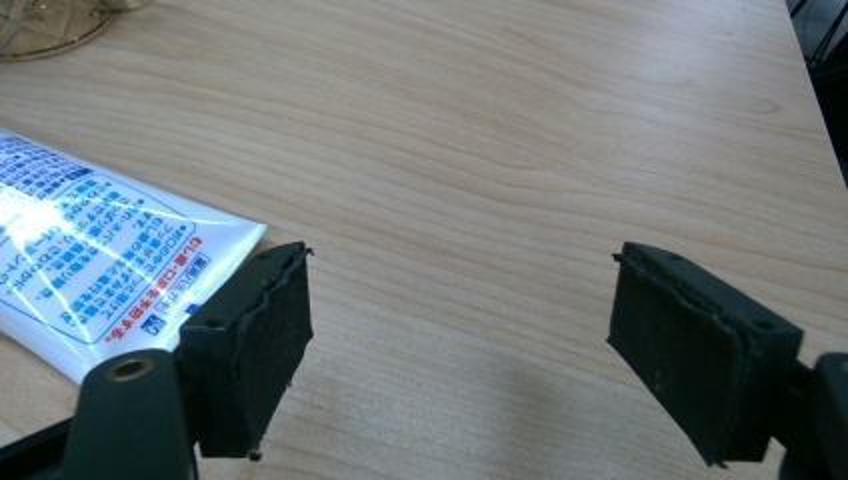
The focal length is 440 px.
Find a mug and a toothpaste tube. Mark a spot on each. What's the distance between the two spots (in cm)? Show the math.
Mug: at (45, 25), depth: about 17.8 cm
Toothpaste tube: at (119, 253), depth: about 11.6 cm
Offset across the image: about 11.8 cm
Depth offset = 17.8 - 11.6 = 6.2 cm
Total distance = sqrt(offset across the image^2 + depth offset^2) = sqrt(11.8^2 + 6.2^2) = 13.3 cm
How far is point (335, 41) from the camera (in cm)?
20.8
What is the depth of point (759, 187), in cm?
17.7
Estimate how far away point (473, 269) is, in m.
0.143
